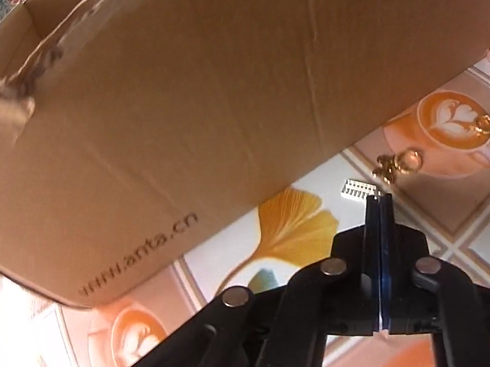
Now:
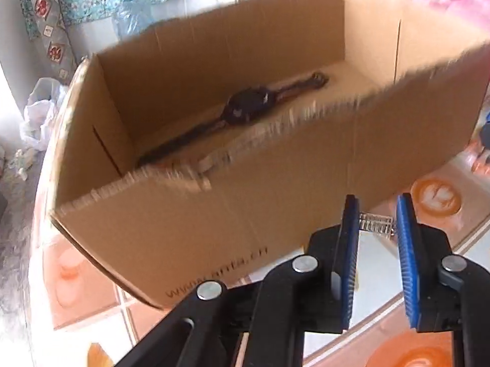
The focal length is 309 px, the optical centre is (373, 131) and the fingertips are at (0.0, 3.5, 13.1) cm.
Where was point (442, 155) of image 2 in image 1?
[456, 65]
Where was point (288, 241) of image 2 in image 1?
[229, 204]
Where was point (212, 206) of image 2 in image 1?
[65, 152]
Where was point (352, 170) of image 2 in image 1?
[315, 72]
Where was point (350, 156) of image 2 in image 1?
[307, 40]
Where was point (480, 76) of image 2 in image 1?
out of view
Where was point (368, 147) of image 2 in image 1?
[339, 30]
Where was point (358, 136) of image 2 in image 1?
out of view
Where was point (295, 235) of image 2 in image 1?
[239, 194]
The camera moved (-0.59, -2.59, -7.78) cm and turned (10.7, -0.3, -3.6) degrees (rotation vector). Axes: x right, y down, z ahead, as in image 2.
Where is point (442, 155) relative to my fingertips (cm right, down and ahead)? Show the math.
Match in image 1: (456, 65)
Lens distortion: too large to triangulate
Depth ≈ 25.4 cm
Right of the camera = (x − centre x) × depth ÷ focal length = (442 − 373) × 25.4 ÷ 309 = 5.7 cm
Down from the camera = (y − centre y) × depth ÷ focal length = (155 − 131) × 25.4 ÷ 309 = 2.0 cm
Offset = (right, down, depth) − fingertips = (5.7, 2.0, 25.4) − (0.0, 3.5, 13.1) = (5.7, -1.5, 12.3) cm
If I closed now, would that point be between the fingertips? no
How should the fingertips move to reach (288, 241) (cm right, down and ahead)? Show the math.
Match in image 1: (229, 204)
Lens distortion: noticeable, but triangulation still works here
Corrected for the turn = (229, 204) rotated by (-10.7, 0.3, 3.6) degrees = (216, 258)
Shift in x = 216 − 288 = -72 px
Pixels from centre = 216 − 373 = -157 px
Depth = (focal length × move right − pixels from centre × move ahead) ÷ shift = (309 × (-0.59) − (-157) × (-7.78)) ÷ (-72) = (-182.31 − 1221.46) ÷ (-72) = -1403.77 ÷ (-72) = 19.5 cm
Right of the camera ≈ -5.7 cm
Down from the camera ≈ 7.4 cm
Offset = (right, down, depth) − fingertips = (-5.7, 7.4, 19.5) − (0.0, 3.5, 13.1) = (-5.7, 3.9, 6.4) cm
If I closed now, would that point be between the fingertips? no
